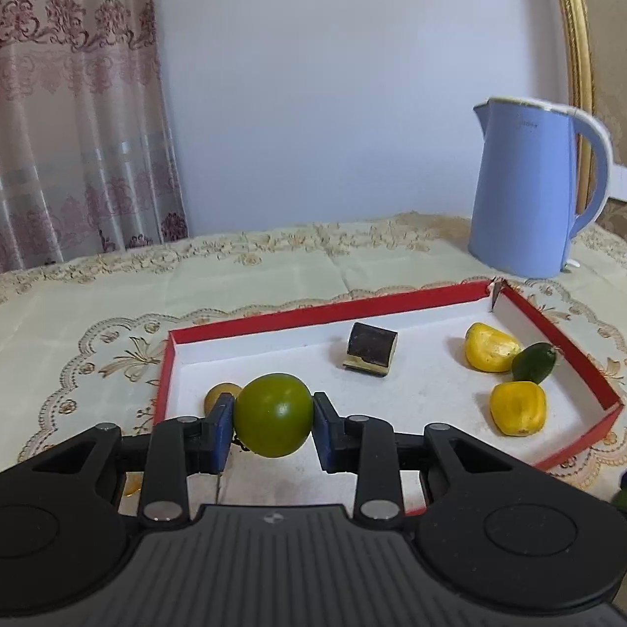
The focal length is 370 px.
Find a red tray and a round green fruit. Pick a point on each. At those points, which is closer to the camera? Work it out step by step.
Red tray: pixel (325, 308), depth ≈ 31.1 cm
Round green fruit: pixel (273, 415), depth ≈ 12.8 cm
Depths: 12.8 < 31.1
Closer to the camera: round green fruit
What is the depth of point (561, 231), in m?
0.37
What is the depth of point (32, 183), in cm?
74.0
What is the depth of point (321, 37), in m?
0.89
